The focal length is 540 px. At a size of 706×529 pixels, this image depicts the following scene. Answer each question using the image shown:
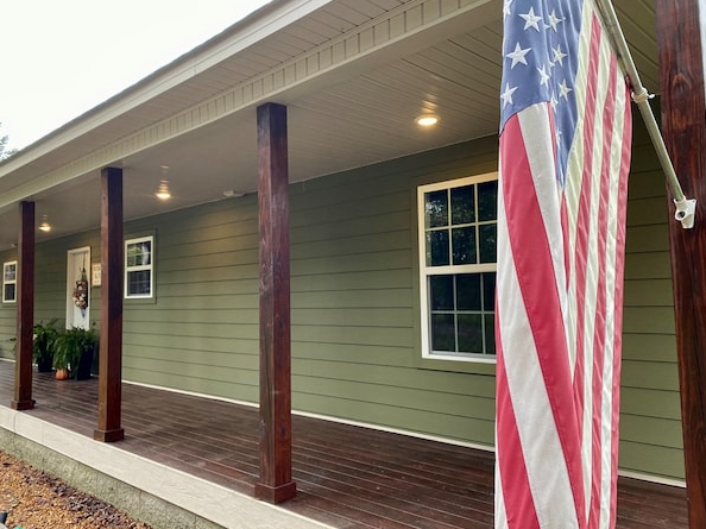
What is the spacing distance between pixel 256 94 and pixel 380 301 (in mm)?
2223

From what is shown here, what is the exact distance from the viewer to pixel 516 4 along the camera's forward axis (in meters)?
0.88

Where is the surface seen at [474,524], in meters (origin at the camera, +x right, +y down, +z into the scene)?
(0.62, 1.33, 2.77)

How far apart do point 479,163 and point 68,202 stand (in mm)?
5102

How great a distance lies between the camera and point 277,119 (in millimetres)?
3235

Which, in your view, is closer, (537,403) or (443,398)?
(537,403)

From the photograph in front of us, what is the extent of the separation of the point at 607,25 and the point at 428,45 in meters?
1.43

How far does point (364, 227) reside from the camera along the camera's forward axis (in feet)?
16.1

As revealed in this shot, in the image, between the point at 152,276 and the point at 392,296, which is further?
the point at 152,276

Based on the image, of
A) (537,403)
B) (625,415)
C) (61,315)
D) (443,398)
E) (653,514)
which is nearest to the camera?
(537,403)

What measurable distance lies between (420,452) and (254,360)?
103 inches

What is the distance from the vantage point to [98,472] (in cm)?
452

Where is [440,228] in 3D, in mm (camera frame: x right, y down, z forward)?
(708, -289, 4373)

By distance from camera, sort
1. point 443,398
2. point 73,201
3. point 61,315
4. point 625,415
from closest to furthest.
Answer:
point 625,415
point 443,398
point 73,201
point 61,315

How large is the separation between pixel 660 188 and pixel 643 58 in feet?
2.96

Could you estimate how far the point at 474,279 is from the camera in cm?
416

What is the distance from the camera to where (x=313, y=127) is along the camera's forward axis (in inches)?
151

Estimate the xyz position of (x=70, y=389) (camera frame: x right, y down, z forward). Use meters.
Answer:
(-3.79, 1.67, 7.23)

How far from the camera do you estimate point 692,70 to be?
1.59m

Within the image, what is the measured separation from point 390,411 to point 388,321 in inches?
30.4

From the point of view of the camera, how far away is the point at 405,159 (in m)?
4.61

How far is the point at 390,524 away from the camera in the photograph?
2.77 metres

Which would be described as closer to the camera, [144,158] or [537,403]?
[537,403]
